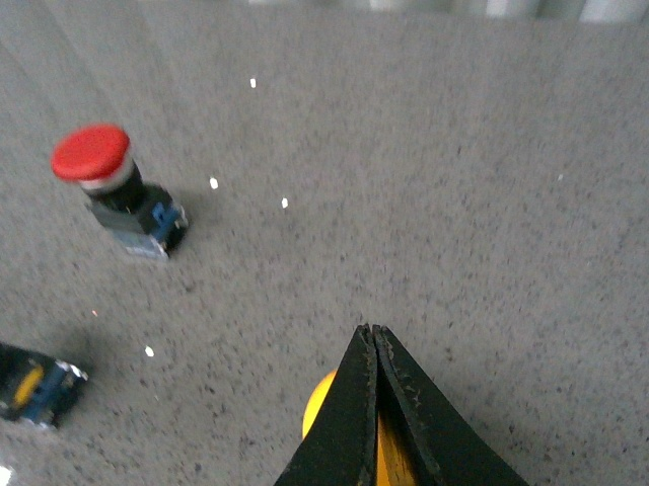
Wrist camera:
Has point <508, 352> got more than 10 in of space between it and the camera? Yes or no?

no

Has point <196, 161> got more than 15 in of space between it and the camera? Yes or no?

no

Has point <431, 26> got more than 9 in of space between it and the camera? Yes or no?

yes

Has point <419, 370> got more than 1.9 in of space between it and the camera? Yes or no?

yes

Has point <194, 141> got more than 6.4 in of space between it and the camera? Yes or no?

yes

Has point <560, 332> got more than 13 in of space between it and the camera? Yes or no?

no

